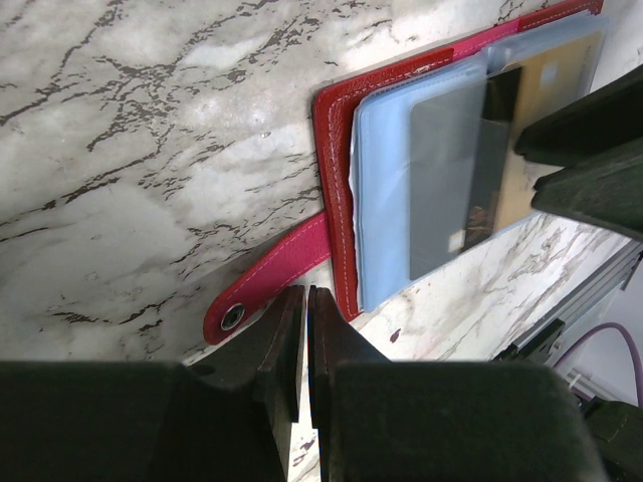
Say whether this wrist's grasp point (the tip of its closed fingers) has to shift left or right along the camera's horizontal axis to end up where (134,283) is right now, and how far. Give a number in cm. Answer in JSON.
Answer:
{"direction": "left", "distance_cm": 4.7}

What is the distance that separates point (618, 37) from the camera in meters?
0.22

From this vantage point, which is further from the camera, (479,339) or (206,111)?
(479,339)

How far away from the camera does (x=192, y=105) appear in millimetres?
96

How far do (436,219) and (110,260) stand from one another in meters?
0.12

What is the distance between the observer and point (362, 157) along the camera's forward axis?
0.13 m

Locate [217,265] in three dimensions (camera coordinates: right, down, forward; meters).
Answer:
(-0.034, 0.006, 0.124)

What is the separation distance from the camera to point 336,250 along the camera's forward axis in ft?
0.49

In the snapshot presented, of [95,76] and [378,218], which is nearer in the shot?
[95,76]

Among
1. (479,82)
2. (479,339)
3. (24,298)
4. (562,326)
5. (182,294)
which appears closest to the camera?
(24,298)

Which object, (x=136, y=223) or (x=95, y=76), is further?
(x=136, y=223)

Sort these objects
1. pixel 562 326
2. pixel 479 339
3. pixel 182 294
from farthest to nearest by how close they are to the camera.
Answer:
pixel 562 326, pixel 479 339, pixel 182 294

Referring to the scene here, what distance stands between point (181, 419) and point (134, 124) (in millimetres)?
73

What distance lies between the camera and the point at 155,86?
9.0 cm

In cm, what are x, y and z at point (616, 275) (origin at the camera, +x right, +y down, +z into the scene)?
(39.7, 4.0, 53.0)

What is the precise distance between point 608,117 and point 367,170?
104 millimetres

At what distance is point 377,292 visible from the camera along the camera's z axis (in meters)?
0.17

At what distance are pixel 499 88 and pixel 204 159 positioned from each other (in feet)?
0.37

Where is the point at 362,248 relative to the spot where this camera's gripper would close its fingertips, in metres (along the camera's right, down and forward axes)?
(0.021, -0.018, 0.002)

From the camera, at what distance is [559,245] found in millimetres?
329

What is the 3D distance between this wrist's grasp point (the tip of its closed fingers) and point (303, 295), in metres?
0.003

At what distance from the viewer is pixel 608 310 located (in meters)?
0.61

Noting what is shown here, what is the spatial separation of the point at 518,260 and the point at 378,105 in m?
0.21

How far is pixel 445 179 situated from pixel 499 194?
4.3 centimetres

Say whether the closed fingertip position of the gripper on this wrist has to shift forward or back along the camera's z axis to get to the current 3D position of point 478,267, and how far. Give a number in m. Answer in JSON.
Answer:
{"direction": "forward", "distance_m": 0.099}

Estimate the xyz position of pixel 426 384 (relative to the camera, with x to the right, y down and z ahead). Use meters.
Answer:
(0.008, 0.011, 0.032)

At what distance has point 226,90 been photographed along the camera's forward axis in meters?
0.10
